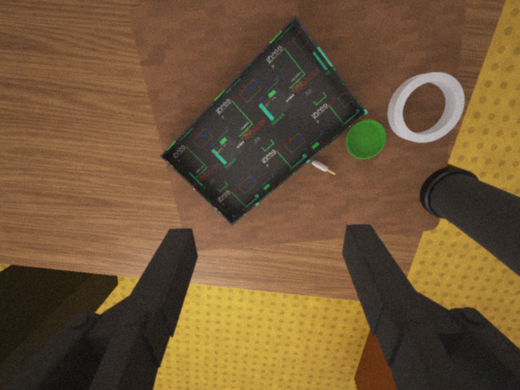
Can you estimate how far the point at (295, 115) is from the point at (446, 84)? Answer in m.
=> 0.220
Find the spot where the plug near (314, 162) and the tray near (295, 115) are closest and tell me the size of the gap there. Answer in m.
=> 0.011
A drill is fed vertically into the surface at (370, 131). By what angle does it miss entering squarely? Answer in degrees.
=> 0
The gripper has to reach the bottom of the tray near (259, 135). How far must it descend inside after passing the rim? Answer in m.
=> 0.034
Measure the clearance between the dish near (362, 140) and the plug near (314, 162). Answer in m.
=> 0.039
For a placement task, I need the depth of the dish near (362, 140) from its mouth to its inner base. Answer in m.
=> 0.008
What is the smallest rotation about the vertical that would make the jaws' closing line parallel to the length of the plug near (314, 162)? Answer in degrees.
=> 30
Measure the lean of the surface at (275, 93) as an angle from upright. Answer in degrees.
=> 90
